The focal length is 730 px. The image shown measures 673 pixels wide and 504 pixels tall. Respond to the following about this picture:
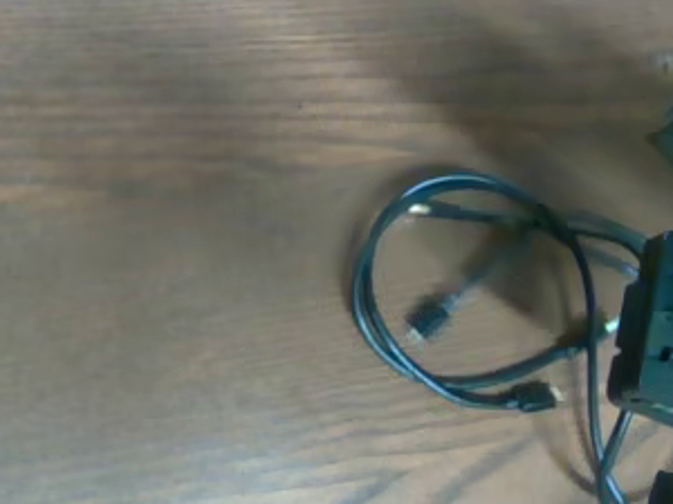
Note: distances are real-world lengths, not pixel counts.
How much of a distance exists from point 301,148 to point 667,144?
27.1 centimetres

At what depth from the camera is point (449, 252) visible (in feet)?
1.464

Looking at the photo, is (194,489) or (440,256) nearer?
(194,489)

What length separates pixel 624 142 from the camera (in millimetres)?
502

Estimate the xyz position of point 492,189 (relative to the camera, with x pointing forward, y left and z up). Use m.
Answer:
(0.462, -0.098, 0.040)

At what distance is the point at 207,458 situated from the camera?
0.377 meters

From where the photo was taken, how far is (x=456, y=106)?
1.575 ft

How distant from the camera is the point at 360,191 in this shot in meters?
0.444

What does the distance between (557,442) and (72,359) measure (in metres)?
0.275

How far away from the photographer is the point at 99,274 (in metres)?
0.393

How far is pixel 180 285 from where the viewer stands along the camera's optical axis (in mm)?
401

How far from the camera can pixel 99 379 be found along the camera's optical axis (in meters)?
0.376

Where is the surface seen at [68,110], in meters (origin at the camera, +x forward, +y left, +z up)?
(0.418, 0.156, 0.082)

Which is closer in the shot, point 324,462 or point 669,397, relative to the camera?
point 669,397

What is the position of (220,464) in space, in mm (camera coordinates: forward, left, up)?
(378, 60, -111)

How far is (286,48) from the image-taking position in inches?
18.27

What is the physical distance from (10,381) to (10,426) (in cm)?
2.2

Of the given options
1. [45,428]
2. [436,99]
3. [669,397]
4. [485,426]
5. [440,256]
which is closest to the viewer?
[669,397]

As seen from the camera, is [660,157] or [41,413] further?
[660,157]

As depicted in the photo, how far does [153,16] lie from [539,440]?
345 mm

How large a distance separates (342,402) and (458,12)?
0.281m

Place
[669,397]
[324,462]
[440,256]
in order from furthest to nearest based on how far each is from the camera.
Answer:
[440,256] > [324,462] > [669,397]

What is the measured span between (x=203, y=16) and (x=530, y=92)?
0.223 meters
